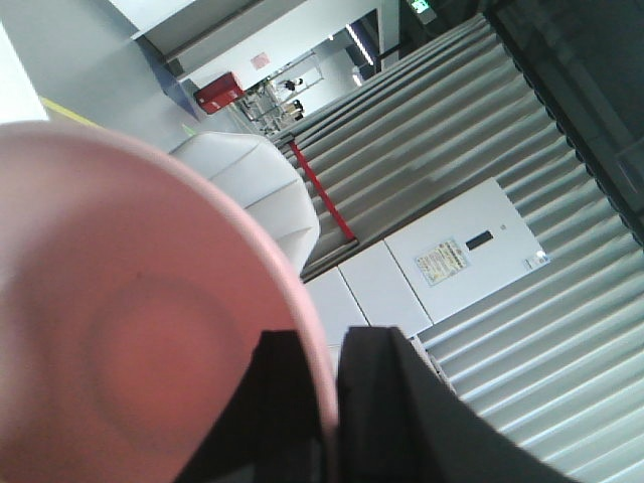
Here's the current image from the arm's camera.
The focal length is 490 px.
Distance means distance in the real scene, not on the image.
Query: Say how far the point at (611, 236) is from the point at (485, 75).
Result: ~1.48 m
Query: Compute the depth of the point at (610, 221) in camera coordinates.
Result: ~3.43 m
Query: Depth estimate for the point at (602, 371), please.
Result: ~3.28 m
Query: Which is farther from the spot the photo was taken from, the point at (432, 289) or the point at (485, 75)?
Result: the point at (485, 75)
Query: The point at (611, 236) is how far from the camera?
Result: ~3.41 m
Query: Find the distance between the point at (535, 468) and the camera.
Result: ~0.07 m
